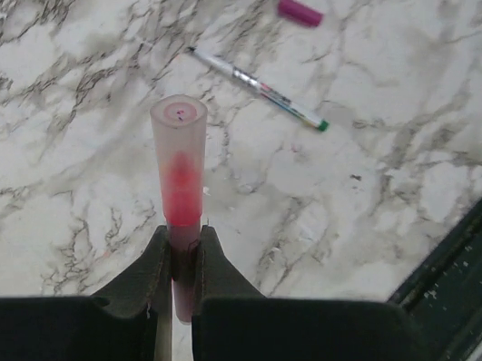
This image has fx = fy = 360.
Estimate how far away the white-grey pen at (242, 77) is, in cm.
30.4
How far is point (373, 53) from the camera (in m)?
0.32
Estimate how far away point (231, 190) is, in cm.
29.8
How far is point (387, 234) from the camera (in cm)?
30.6
